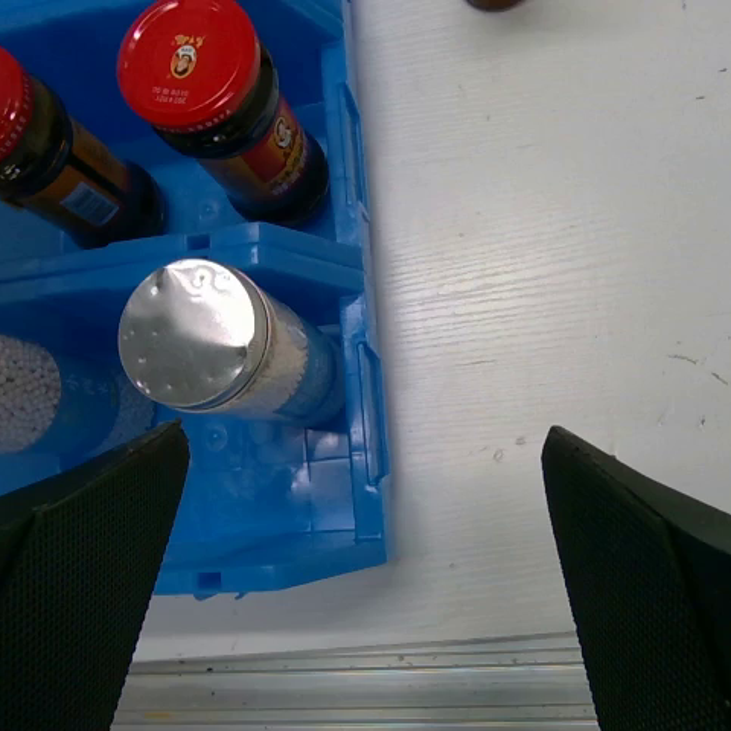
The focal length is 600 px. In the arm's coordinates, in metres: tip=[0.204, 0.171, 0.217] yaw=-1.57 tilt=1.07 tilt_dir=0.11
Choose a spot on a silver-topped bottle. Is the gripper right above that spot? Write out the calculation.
Silver-topped bottle: pixel (207, 343)
Spot straight below the gripper: (446, 463)
Error right in the picture ≈ -0.072 m
Error up in the picture ≈ 0.039 m
Picture right, in the arm's axes = (cos(yaw), sin(yaw)) = (cos(-1.57), sin(-1.57)) = (0.001, -1.000)
Picture up, in the arm's axes = (-sin(yaw), cos(yaw)) = (1.000, 0.001)
Move = error right × picture right + error up × picture up = -0.072 × (0.001, -1.000) + 0.039 × (1.000, 0.001) = (0.039, 0.072) m
New position = tip + move = (0.204, 0.171) + (0.039, 0.072) = (0.243, 0.243) m
Length of the move = √(0.039² + 0.072²) = 0.082 m
Lined up (within 0.02 m)? 0.082 ≥ 0.02, so no
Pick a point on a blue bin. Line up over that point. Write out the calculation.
Blue bin: pixel (285, 509)
Spot straight below the gripper: (446, 463)
Error right in the picture ≈ -0.097 m
Error up in the picture ≈ -0.028 m
Picture right, in the arm's axes = (cos(yaw), sin(yaw)) = (cos(-1.57), sin(-1.57)) = (0.001, -1.000)
Picture up, in the arm's axes = (-sin(yaw), cos(yaw)) = (1.000, 0.001)
Move = error right × picture right + error up × picture up = -0.097 × (0.001, -1.000) + (-0.028) × (1.000, 0.001) = (-0.028, 0.097) m
New position = tip + move = (0.204, 0.171) + (-0.028, 0.097) = (0.176, 0.268) m
Length of the move = √((-0.028)² + 0.097²) = 0.101 m
Lined up to begin with (within 0.02 m)? 0.101 ≥ 0.02, so no
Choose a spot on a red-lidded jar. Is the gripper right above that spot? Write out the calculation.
Red-lidded jar: pixel (197, 75)
Spot straight below the gripper: (446, 463)
Error right in the picture ≈ -0.092 m
Error up in the picture ≈ 0.162 m
Picture right, in the arm's axes = (cos(yaw), sin(yaw)) = (cos(-1.57), sin(-1.57)) = (0.001, -1.000)
Picture up, in the arm's axes = (-sin(yaw), cos(yaw)) = (1.000, 0.001)
Move = error right × picture right + error up × picture up = -0.092 × (0.001, -1.000) + 0.162 × (1.000, 0.001) = (0.162, 0.092) m
New position = tip + move = (0.204, 0.171) + (0.162, 0.092) = (0.366, 0.263) m
Length of the move = √(0.162² + 0.092²) = 0.186 m
Lined up (within 0.02 m)? 0.186 ≥ 0.02, so no
